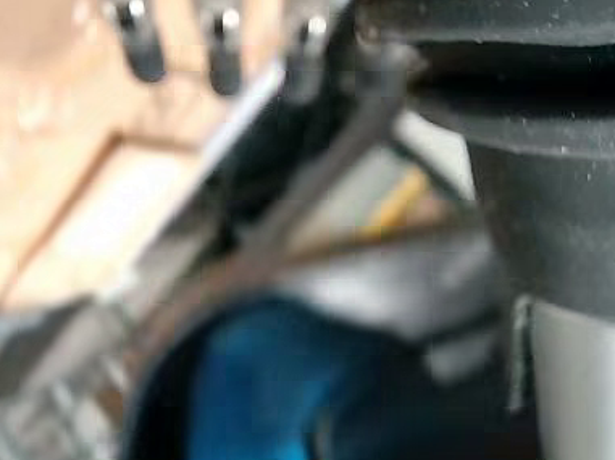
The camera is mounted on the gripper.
The estimated depth of the spot at column 578, row 451 from the camera is 8.4 cm.
From the spot at column 578, row 451 to the spot at column 515, row 317 it is 2.2 cm.
Measured from the camera, the closer of the spot at column 155, row 33 and the spot at column 515, row 317 is the spot at column 515, row 317.
The scene depth at the spot at column 567, row 255 is 6.6 cm.
From where the picture was taken, the spot at column 496, row 179 is about 6.9 cm away.
The z-distance from the camera to the spot at column 520, row 249 is 7.1 cm.
